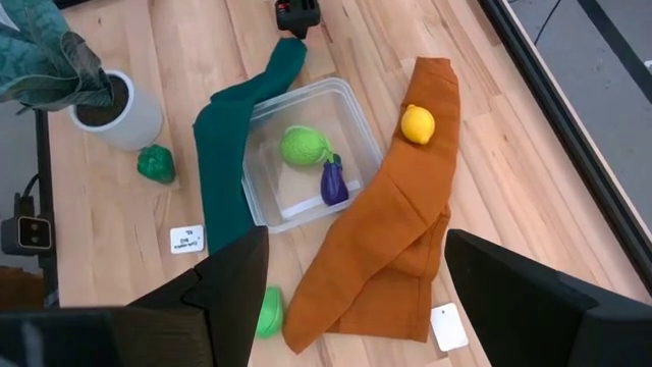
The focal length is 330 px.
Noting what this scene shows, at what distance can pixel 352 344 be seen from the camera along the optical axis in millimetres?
406

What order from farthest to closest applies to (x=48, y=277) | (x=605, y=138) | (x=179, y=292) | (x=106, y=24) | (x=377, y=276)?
(x=605, y=138)
(x=106, y=24)
(x=48, y=277)
(x=377, y=276)
(x=179, y=292)

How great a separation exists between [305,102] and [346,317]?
11.19 inches

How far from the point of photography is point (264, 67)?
1.737 ft

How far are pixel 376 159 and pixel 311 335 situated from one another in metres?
0.222

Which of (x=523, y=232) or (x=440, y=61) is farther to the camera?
(x=440, y=61)

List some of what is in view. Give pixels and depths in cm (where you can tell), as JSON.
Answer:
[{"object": "light green fruit", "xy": [303, 145], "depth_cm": 43.4}, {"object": "clear tupperware", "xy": [351, 112]}, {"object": "purple eggplant", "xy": [333, 180], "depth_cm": 43.1}, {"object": "yellow lemon", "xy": [417, 124], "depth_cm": 43.9}, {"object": "orange cloth", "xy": [397, 245], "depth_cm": 38.7}]

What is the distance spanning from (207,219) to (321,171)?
167mm

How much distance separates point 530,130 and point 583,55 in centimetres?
137.2

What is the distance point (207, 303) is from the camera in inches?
2.39

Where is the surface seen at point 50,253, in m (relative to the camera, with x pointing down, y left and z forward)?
(0.095, 0.388, 0.465)

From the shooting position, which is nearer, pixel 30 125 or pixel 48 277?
pixel 48 277

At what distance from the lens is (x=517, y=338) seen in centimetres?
7.6

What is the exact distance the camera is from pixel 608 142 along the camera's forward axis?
1327 mm

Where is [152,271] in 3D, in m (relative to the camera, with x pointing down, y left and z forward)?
(0.117, 0.236, 0.453)

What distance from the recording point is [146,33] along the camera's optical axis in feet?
1.880

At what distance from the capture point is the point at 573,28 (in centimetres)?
146.4

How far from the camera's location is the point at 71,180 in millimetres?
502
